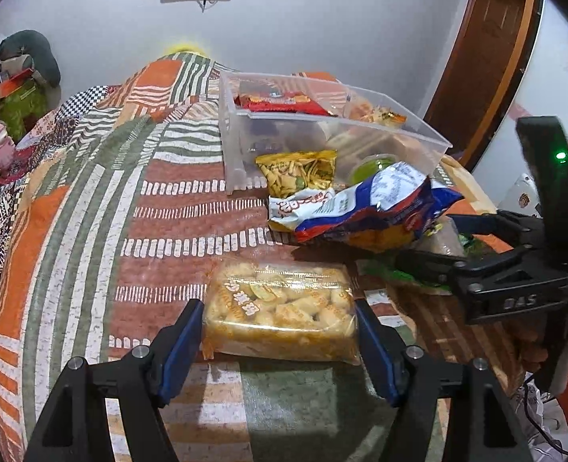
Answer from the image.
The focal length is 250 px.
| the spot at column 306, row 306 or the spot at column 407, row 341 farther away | spot at column 407, row 341 |
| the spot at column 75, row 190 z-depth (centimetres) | 17 |
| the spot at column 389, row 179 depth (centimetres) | 13 |
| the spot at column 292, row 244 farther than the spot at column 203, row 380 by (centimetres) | 6 |
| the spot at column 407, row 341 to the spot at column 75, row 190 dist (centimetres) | 30 |
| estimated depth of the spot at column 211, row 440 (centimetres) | 9 |
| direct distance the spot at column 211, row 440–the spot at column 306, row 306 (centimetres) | 9 |
